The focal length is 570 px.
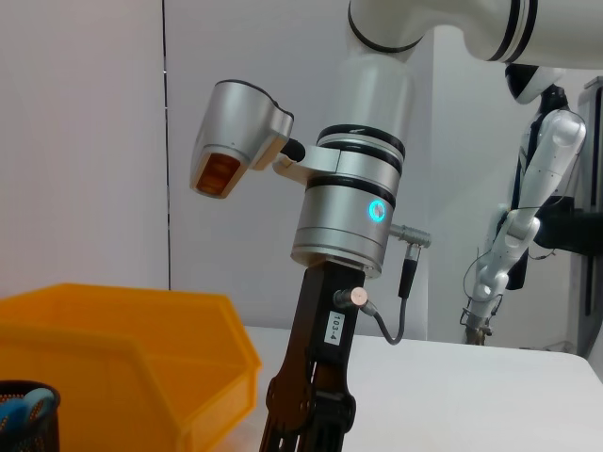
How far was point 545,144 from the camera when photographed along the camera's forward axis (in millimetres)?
1790

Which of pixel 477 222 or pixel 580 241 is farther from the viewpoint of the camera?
pixel 477 222

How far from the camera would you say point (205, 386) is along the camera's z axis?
51.0 cm

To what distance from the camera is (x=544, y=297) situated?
243.3cm

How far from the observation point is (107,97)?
74.7 cm

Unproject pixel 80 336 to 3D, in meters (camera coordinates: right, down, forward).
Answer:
(-0.150, 0.076, 0.405)

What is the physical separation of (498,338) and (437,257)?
43.1cm

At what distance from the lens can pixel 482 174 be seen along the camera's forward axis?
2.479 meters

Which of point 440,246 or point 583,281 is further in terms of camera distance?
point 440,246

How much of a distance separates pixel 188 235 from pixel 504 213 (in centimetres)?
148.3

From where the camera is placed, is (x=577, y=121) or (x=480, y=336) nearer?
(x=577, y=121)

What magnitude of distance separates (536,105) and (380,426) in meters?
2.186

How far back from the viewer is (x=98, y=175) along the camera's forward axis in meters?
0.735

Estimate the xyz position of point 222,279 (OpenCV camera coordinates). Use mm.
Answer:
(-114, 79, 901)

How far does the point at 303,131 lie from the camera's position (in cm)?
84.9

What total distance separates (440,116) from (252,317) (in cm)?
182.4

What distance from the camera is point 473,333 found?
2057mm

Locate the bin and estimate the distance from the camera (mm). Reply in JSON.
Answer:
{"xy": [123, 349], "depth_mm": 392}
